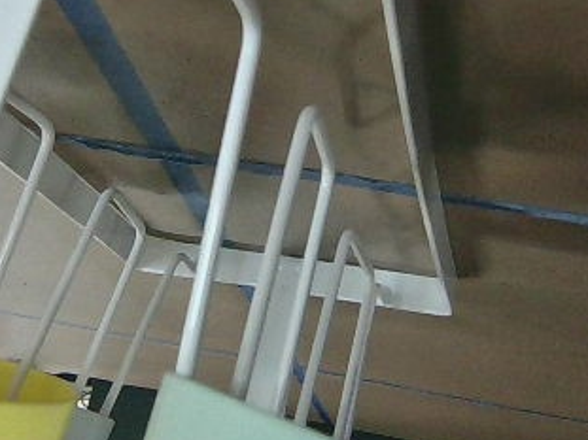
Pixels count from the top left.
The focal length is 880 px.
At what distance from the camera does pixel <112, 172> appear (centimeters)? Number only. 29.7
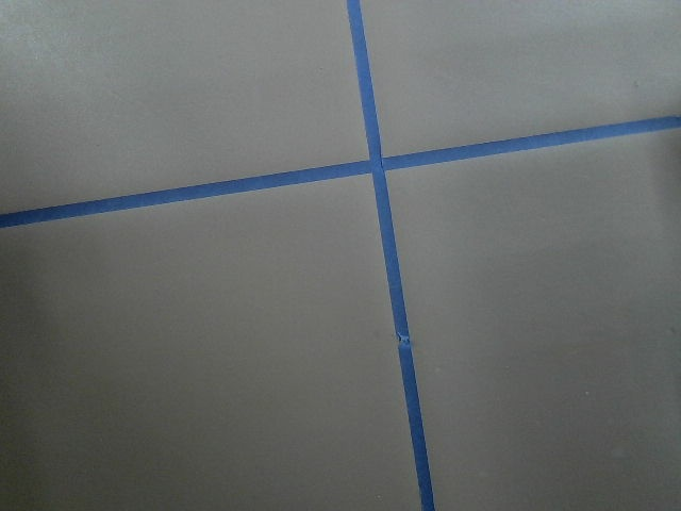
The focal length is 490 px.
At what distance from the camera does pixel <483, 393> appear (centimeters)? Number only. 38.0
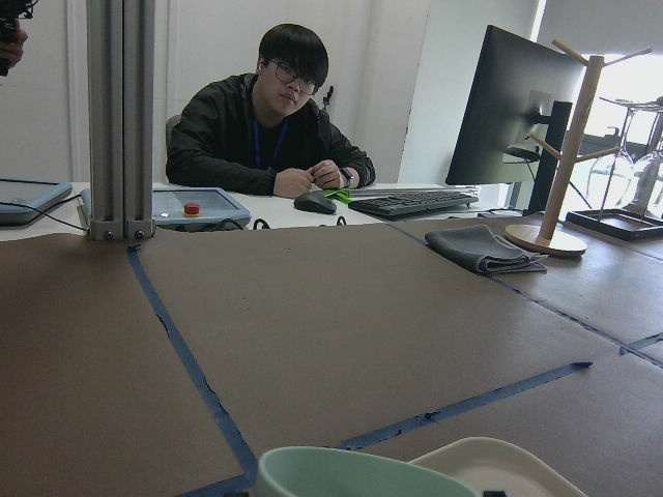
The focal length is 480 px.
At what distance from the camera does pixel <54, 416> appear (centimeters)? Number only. 28.4
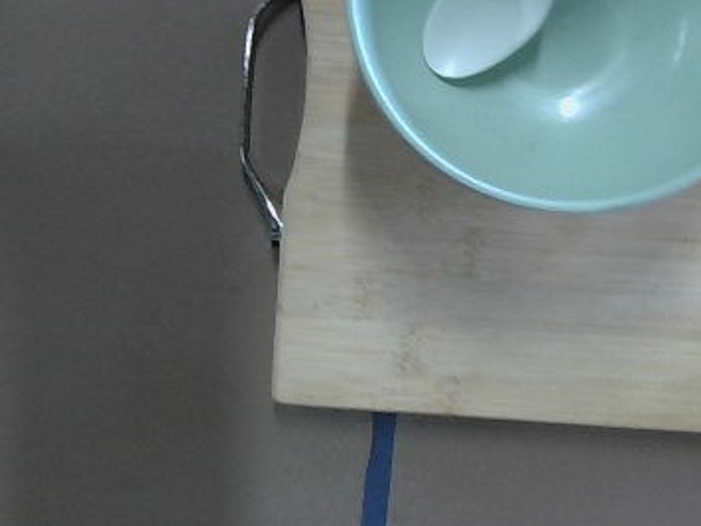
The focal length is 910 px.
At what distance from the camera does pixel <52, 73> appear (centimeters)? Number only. 35.3
